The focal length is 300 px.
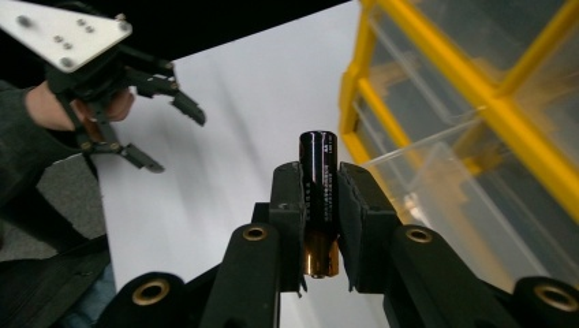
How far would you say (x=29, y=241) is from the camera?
1023 mm

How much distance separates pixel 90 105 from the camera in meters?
0.264

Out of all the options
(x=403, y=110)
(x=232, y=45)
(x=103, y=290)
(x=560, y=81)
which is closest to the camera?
(x=560, y=81)

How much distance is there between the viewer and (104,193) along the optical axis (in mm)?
386

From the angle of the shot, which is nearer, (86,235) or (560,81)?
(560,81)

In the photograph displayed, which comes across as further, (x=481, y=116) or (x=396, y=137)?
(x=396, y=137)

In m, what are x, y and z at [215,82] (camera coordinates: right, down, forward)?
(-0.118, -0.129, 0.473)

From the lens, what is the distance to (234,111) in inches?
17.45

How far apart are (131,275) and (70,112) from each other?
188 millimetres

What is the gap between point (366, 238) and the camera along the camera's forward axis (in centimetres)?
7.3

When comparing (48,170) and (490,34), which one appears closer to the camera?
(490,34)

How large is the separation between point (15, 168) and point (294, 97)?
1.149 feet

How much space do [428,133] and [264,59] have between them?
0.336 m

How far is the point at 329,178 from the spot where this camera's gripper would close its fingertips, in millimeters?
9

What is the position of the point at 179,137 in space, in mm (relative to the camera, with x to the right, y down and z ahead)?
(-157, -38, 425)

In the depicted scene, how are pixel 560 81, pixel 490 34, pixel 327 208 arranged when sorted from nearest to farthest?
pixel 327 208, pixel 560 81, pixel 490 34

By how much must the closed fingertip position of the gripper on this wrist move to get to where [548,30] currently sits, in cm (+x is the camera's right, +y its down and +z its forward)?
(10.2, -6.4, 1.4)

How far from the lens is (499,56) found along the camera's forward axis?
15.7 cm

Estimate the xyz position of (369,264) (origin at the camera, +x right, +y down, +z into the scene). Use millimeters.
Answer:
(20, 25, 75)

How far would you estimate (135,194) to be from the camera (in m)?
0.385

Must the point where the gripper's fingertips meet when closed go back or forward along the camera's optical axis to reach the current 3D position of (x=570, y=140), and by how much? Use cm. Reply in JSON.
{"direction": "forward", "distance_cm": 2.8}

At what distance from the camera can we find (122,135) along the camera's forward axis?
17.00 inches

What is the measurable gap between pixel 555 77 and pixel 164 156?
1.328 ft

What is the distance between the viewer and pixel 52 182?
3.720ft

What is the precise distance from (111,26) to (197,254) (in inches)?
9.61

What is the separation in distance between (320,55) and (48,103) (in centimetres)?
37.2

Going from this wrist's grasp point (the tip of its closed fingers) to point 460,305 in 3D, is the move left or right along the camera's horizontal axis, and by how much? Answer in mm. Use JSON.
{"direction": "right", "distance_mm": 19}
